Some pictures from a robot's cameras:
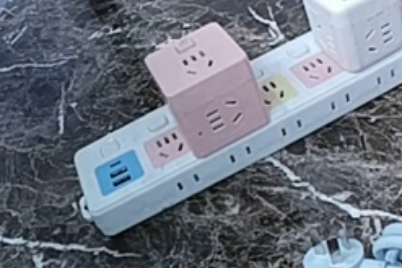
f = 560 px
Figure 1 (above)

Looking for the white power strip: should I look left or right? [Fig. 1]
left
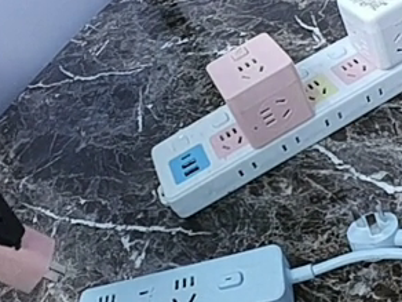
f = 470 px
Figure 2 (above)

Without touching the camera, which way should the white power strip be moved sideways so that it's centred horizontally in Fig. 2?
left
